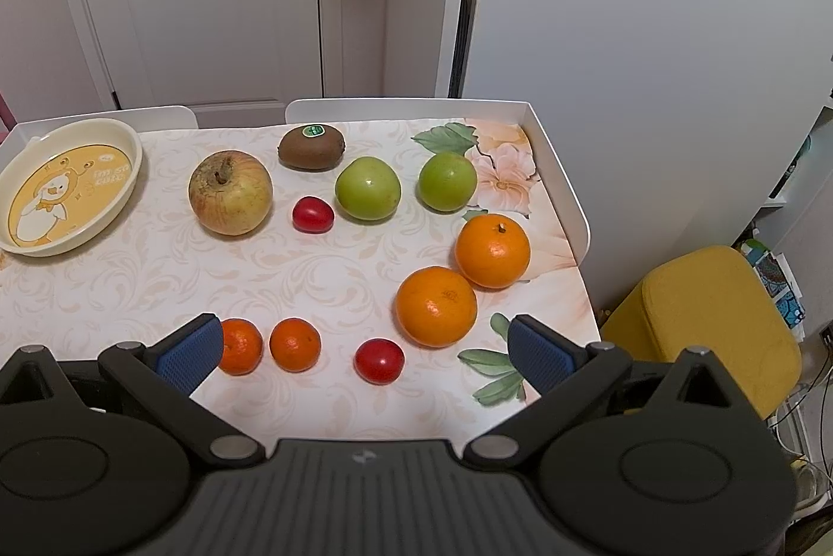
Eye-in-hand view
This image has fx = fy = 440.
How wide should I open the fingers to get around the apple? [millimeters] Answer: 71 mm
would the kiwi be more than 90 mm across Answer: no
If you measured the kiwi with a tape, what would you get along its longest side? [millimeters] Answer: 66 mm
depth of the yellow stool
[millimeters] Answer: 668 mm
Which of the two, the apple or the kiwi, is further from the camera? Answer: the kiwi
